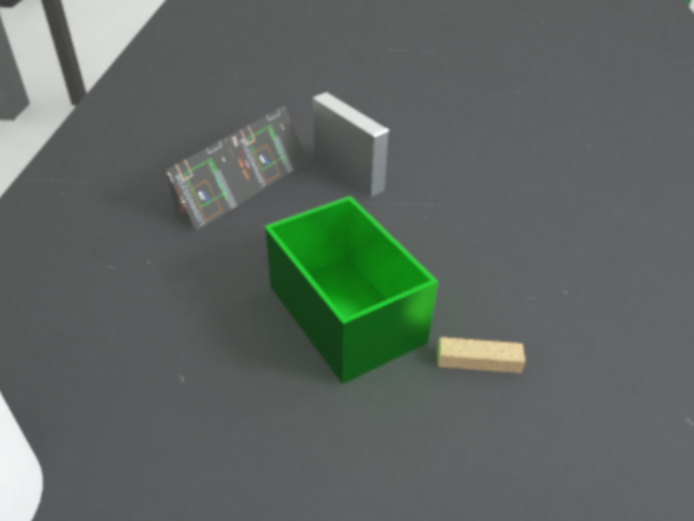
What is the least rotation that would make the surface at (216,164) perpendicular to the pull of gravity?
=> 61 deg
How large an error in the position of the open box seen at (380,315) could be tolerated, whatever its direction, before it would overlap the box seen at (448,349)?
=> 0.3in
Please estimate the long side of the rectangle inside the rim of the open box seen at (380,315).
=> 3.7in
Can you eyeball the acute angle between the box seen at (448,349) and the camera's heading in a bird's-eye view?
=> 86 deg
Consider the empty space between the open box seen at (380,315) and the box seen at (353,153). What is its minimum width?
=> 3.0in
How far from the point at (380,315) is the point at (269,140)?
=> 9.4in
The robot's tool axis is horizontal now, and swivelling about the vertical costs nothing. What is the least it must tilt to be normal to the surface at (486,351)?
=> 88 deg
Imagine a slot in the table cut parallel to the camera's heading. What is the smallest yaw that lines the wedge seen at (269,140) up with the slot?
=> 38 deg
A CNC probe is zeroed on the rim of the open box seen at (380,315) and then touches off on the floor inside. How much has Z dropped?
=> 2.1in
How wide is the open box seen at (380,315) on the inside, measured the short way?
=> 2.4in
